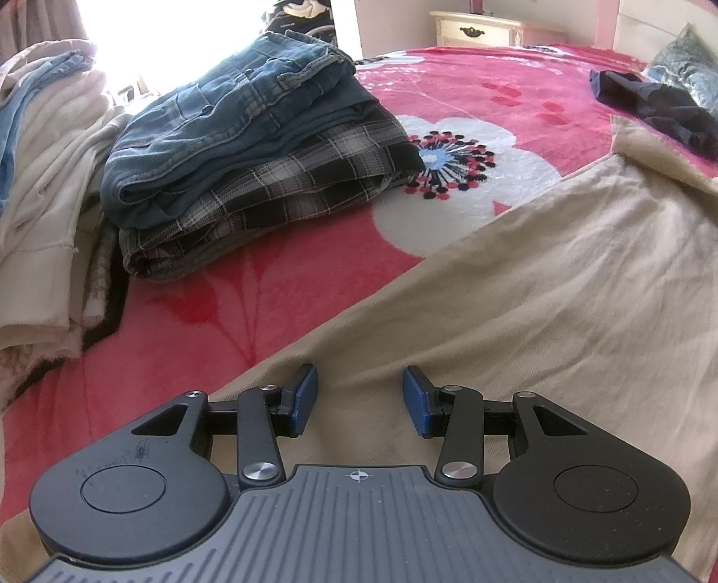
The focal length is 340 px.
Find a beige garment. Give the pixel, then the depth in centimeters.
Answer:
(538,278), 17.9 centimeters

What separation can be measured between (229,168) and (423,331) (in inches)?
6.58

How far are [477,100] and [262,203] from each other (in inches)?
14.55

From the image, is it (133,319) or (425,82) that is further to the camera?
(425,82)

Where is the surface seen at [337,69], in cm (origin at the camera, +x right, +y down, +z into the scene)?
(-1.7, -16.9, 21.3)

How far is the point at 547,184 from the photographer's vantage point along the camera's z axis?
251 mm

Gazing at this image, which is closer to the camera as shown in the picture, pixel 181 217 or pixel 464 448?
pixel 464 448

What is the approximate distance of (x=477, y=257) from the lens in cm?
19.3

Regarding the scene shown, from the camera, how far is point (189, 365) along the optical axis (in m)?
0.183

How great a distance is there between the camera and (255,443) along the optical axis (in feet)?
0.233

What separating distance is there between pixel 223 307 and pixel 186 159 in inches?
4.06

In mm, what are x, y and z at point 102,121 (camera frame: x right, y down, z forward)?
(-285, -190, 253)

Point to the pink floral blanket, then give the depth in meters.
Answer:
(471, 103), 0.396 meters

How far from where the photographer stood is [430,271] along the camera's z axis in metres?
0.190

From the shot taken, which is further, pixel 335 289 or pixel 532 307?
pixel 335 289

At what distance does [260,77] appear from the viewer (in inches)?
8.10

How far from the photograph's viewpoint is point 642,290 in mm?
158

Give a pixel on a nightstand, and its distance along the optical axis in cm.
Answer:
(475, 29), 109.2 cm

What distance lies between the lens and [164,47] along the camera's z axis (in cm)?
134.6

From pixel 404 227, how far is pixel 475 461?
189 millimetres
